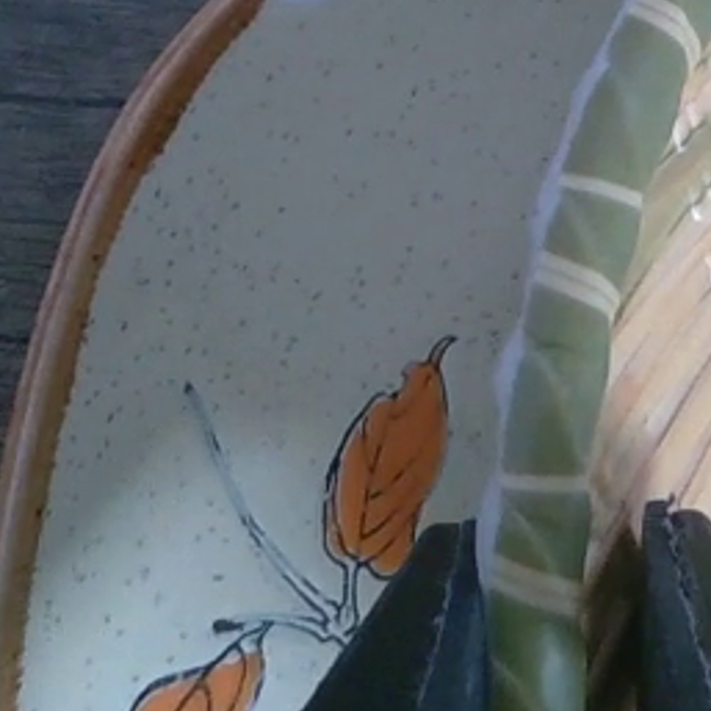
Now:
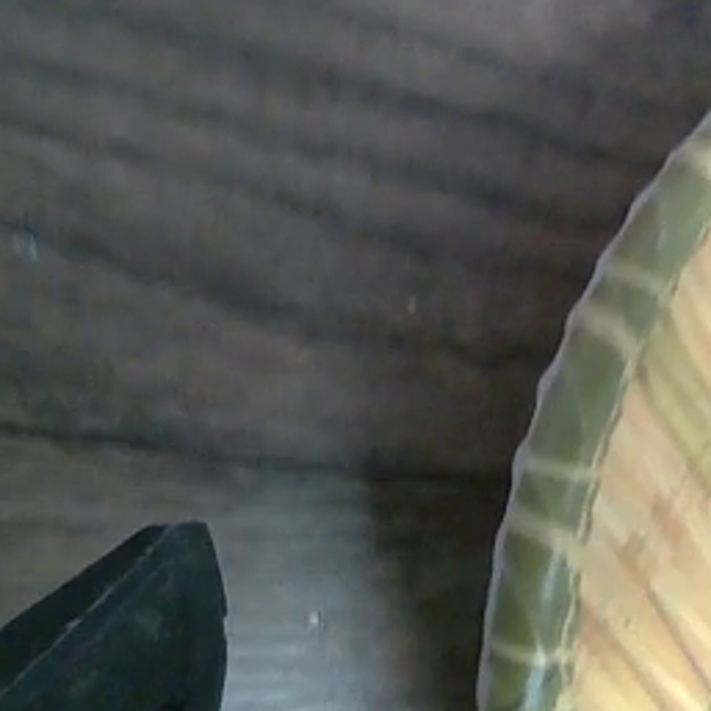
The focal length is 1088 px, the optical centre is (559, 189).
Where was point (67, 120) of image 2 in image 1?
out of view
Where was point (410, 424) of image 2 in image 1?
out of view
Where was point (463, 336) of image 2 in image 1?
out of view
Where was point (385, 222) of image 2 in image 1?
out of view
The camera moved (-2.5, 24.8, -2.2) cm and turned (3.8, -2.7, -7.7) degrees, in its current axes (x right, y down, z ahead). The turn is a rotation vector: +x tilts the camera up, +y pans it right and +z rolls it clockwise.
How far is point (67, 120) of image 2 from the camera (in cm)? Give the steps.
Same point in image 1: out of view, so can't triangulate
Estimated depth ≈ 11.6 cm
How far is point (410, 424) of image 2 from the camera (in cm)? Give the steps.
Same point in image 1: out of view, so can't triangulate
Estimated depth ≈ 13.2 cm
